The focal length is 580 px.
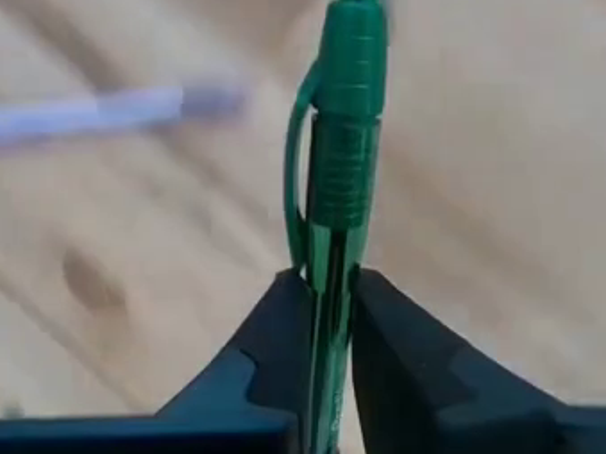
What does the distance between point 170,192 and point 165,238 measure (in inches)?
0.73

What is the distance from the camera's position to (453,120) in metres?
0.196

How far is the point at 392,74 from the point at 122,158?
109 mm

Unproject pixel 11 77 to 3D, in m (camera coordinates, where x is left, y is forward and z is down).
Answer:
(0.123, 0.235, -0.063)

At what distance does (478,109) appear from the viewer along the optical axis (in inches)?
7.61

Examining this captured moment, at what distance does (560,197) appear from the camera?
191 mm

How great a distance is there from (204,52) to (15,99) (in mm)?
88

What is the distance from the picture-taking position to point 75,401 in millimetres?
247

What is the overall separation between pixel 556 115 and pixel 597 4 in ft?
0.118

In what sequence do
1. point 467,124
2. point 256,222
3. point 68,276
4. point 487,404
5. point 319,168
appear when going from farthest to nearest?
1. point 68,276
2. point 256,222
3. point 467,124
4. point 319,168
5. point 487,404

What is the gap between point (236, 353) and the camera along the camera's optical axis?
0.242ft

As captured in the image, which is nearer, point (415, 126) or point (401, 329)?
point (401, 329)

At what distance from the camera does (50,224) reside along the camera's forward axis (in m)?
0.239

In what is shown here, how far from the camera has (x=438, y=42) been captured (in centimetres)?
19.3

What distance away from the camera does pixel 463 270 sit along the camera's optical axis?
0.201 m

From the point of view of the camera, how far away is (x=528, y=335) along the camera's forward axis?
199mm

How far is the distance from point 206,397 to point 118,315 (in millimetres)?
186

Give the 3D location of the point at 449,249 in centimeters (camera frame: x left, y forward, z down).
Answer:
(-5.0, 20.2, 0.7)

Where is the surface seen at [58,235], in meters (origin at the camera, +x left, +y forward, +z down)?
(0.103, 0.238, 0.003)

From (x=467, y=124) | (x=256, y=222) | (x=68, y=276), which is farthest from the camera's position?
(x=68, y=276)

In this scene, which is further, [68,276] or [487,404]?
[68,276]

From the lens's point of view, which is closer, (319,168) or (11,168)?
(319,168)
